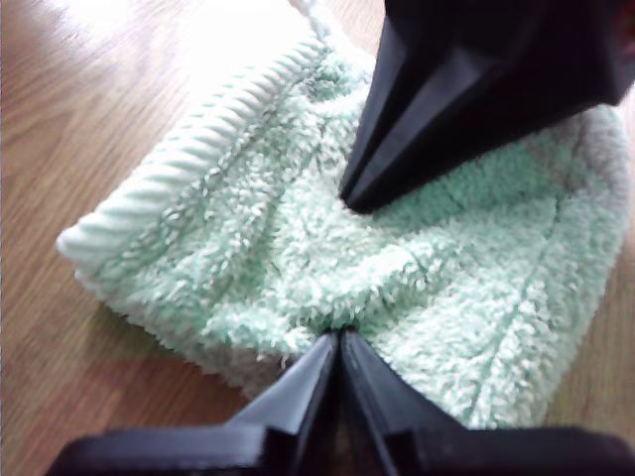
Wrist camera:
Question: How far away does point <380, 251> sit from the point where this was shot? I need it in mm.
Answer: Its depth is about 139 mm.

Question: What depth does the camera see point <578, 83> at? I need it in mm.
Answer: Roughly 129 mm.

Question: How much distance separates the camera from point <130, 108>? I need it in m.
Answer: The depth is 0.195 m.

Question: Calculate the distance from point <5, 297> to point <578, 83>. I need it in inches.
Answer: 7.4 in or so.

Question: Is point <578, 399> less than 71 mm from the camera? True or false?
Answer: false

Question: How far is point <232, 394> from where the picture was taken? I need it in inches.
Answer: Its depth is about 5.1 in.

